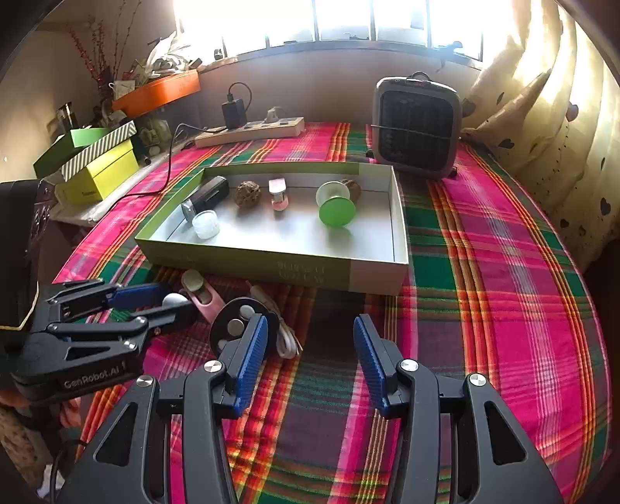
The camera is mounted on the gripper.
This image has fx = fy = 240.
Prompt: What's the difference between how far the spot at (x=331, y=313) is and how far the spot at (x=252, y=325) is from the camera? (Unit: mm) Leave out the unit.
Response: 60

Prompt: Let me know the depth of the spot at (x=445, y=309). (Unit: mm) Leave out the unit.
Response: 154

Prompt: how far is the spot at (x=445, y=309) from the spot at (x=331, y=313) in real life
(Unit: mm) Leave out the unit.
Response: 87

